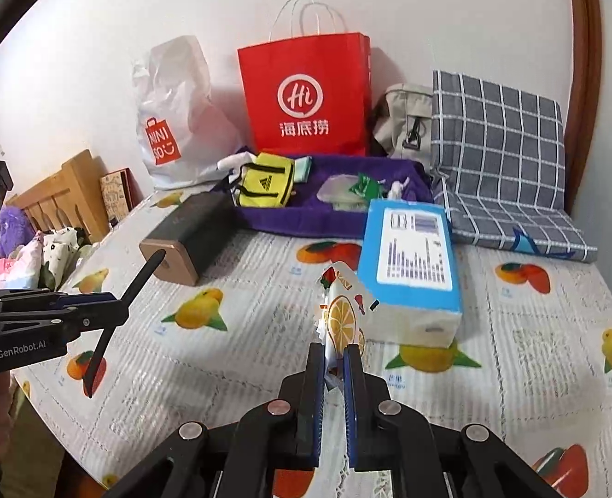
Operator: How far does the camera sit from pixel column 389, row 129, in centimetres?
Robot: 48.8 cm
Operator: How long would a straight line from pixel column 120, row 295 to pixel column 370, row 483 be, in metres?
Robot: 0.380 m
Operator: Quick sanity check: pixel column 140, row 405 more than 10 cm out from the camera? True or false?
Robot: true
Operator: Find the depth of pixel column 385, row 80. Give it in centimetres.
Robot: 51.4 cm
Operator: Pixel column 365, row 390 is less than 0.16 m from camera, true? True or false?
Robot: true
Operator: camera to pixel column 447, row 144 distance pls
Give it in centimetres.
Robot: 38.5 cm
